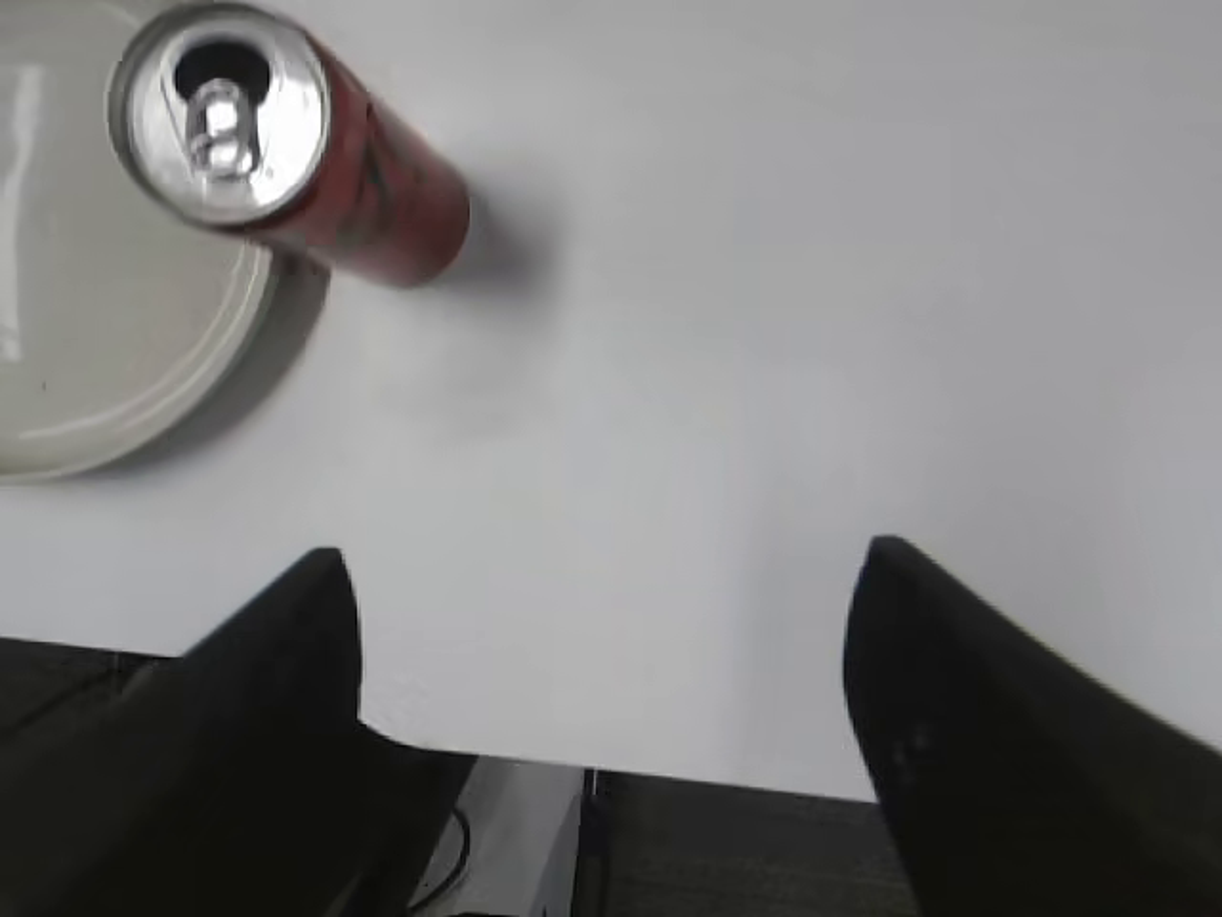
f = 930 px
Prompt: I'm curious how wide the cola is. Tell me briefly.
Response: Something like 1.9 inches.

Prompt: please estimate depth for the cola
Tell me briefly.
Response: It's about 8.7 inches away.

